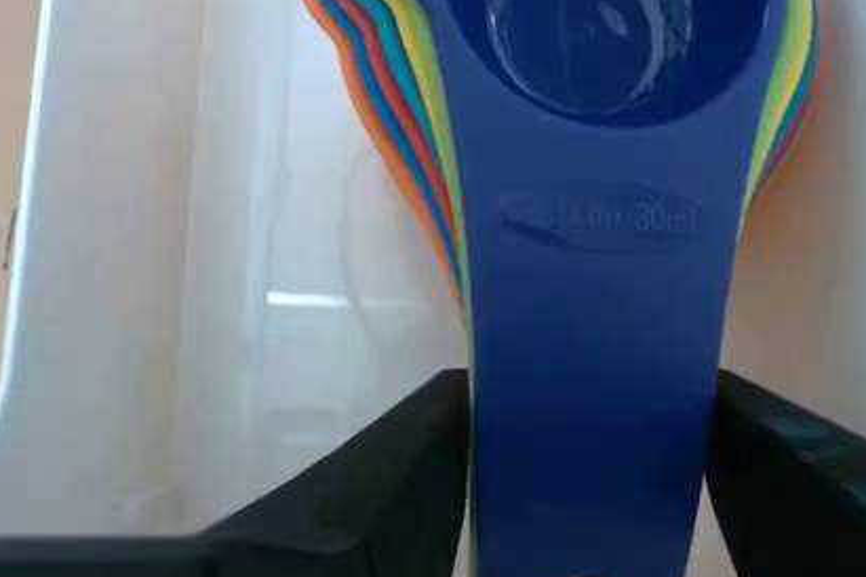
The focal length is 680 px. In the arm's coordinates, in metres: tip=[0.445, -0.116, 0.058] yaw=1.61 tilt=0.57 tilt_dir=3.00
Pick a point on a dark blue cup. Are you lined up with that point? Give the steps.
Dark blue cup: pixel (595, 20)
Spot straight below the gripper: (593, 394)
Error right in the picture ~ -0.001 m
Error up in the picture ~ 0.061 m
Picture right, in the arm's axes = (cos(yaw), sin(yaw)) = (cos(1.61), sin(1.61)) = (-0.039, 0.999)
Picture up, in the arm's axes = (-sin(yaw), cos(yaw)) = (-0.999, -0.039)
Move = error right * picture right + error up * picture up = -0.001 * (-0.039, 0.999) + 0.061 * (-0.999, -0.039) = (-0.061, -0.003) m
Target = tip + move = (0.445, -0.116) + (-0.061, -0.003) = (0.384, -0.119) m
Distance to move = sqrt((-0.061)**2 + (-0.003)**2) = 0.061 m
Lined up (within 0.02 m)? 0.061 >= 0.02, so no
